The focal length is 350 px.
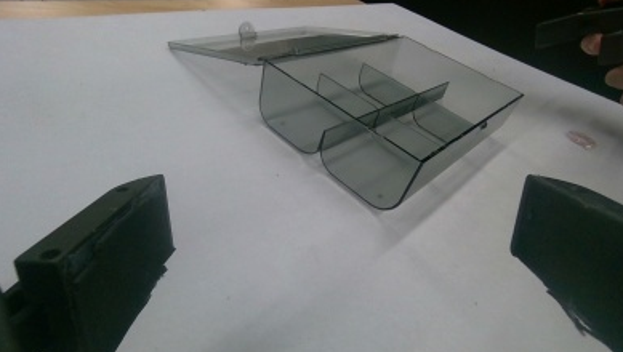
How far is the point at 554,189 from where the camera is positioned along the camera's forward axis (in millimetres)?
69

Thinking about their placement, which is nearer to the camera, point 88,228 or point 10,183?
point 88,228

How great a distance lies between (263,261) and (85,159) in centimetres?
11.4

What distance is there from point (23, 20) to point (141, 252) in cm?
33.2

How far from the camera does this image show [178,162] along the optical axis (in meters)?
0.20

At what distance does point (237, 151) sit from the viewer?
0.725 ft

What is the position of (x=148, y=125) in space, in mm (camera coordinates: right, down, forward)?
(-104, -32, 219)

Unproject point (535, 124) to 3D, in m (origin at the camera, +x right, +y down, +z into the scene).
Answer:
(0.238, -0.055, 0.373)

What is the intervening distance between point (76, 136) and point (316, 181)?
14.2 centimetres

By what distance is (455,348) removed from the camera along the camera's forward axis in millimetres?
151

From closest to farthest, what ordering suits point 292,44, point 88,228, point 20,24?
1. point 88,228
2. point 20,24
3. point 292,44

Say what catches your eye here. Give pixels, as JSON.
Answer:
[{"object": "clear compartment box", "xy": [381, 122]}]

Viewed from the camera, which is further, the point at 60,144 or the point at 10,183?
the point at 60,144

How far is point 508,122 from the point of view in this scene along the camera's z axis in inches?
14.11

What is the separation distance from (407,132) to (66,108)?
0.24 meters

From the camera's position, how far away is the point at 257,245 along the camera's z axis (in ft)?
0.55

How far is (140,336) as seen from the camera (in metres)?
0.12

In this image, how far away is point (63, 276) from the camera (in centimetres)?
5.4
